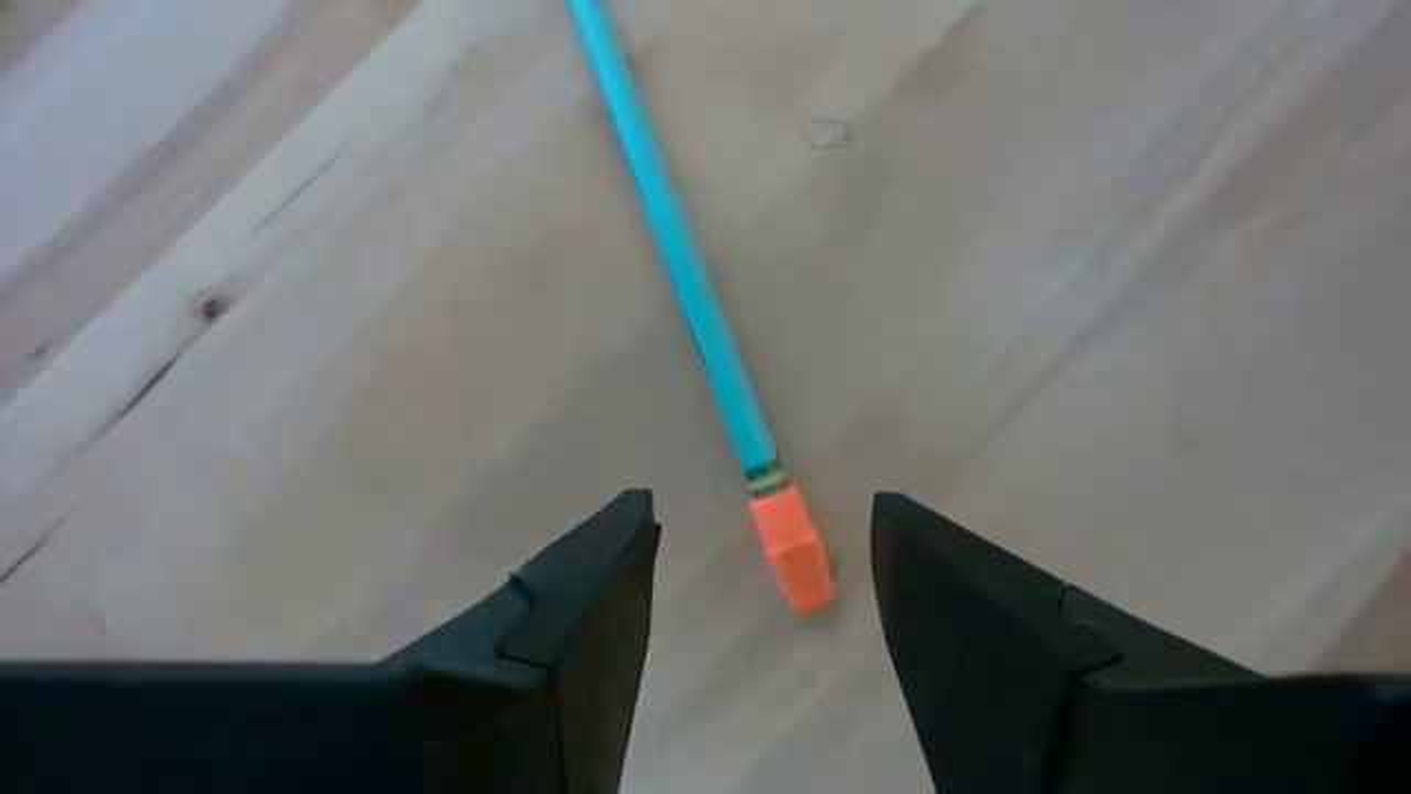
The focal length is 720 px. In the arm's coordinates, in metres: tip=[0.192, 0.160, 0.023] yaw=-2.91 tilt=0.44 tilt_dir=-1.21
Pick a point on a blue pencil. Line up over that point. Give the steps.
Blue pencil: pixel (796, 552)
Going straight down, the gripper lands at: (772, 513)
Error right in the picture ≈ 0.004 m
Error up in the picture ≈ -0.007 m
Picture right, in the arm's axes = (cos(yaw), sin(yaw)) = (cos(-2.91), sin(-2.91)) = (-0.973, -0.230)
Picture up, in the arm's axes = (-sin(yaw), cos(yaw)) = (0.230, -0.973)
Move = error right × picture right + error up × picture up = 0.004 × (-0.973, -0.230) + (-0.007) × (0.230, -0.973) = (-0.006, 0.006) m
Goal = tip + move = (0.192, 0.160) + (-0.006, 0.006) = (0.186, 0.166) m
Distance to move = √((-0.006)² + 0.006²) = 0.008 m
Lined up already (within 0.02 m)? 0.008 < 0.02, so yes
